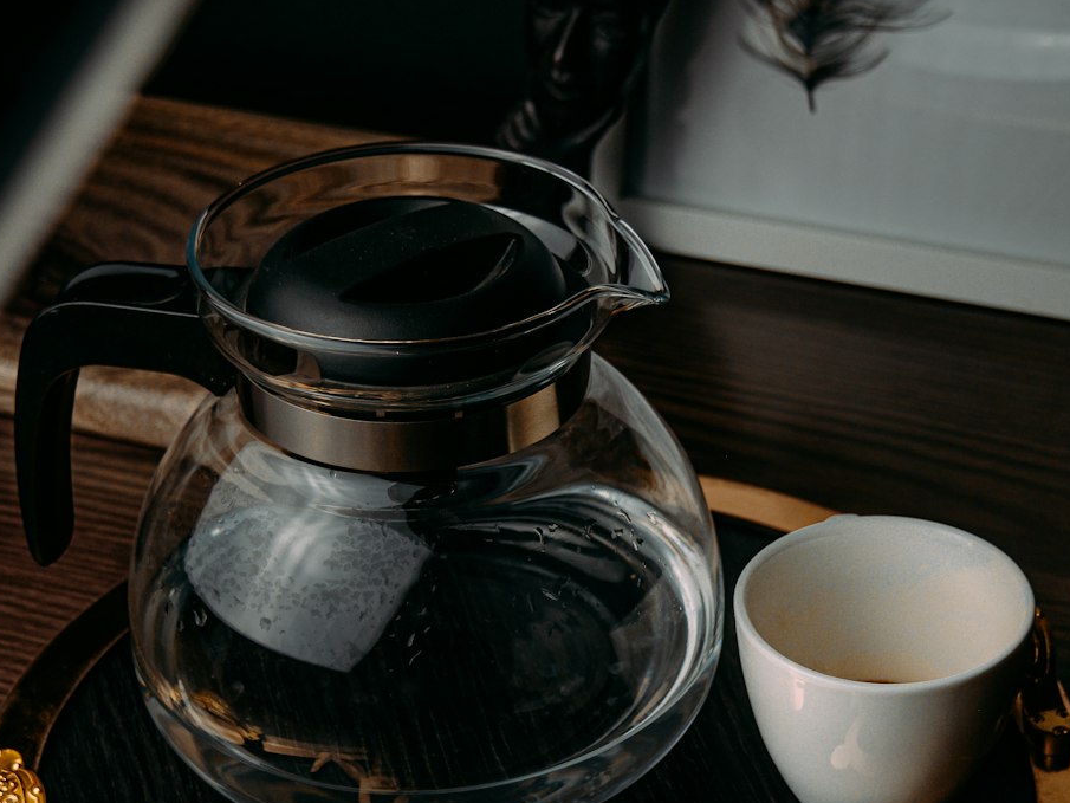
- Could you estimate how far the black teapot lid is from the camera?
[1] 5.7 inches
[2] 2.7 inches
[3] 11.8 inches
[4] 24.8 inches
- 4
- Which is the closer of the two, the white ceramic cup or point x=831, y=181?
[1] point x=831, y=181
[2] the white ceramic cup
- 2
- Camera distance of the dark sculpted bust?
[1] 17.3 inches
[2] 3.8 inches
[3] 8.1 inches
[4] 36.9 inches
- 4
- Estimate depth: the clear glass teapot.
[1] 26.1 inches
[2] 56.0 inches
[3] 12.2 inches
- 1
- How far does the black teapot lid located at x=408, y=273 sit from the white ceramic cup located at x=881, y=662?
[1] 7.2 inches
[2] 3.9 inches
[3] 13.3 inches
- 1
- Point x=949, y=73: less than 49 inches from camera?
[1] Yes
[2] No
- 1
